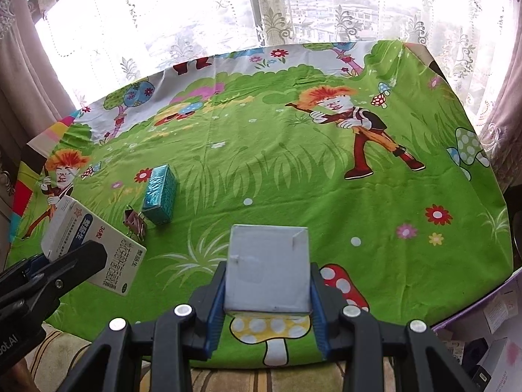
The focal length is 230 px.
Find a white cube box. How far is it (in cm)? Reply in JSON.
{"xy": [268, 268], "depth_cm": 10.2}
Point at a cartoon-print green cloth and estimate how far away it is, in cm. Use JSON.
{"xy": [350, 141], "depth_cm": 28.6}
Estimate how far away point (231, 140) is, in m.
0.329
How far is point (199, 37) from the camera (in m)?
0.475
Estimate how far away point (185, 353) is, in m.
0.061
